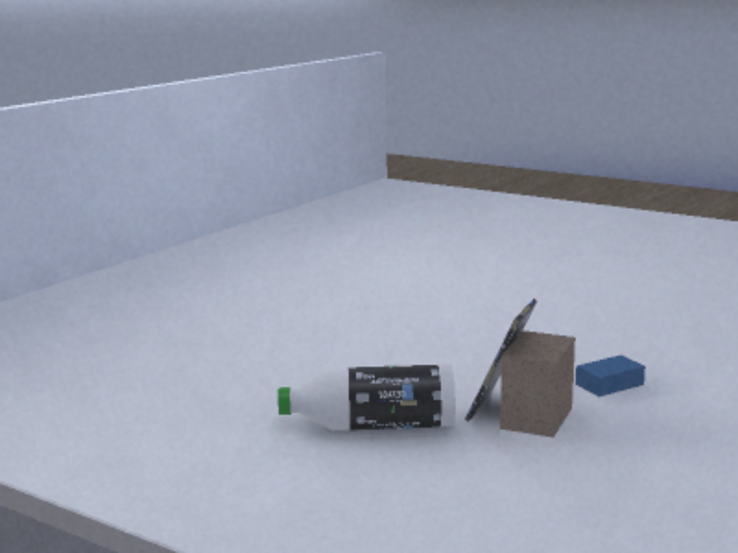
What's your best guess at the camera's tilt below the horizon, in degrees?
17
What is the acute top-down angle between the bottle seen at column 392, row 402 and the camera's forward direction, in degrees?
89
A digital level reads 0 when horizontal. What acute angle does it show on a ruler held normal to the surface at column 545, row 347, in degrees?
90
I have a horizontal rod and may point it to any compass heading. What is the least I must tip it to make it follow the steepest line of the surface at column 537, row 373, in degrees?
90
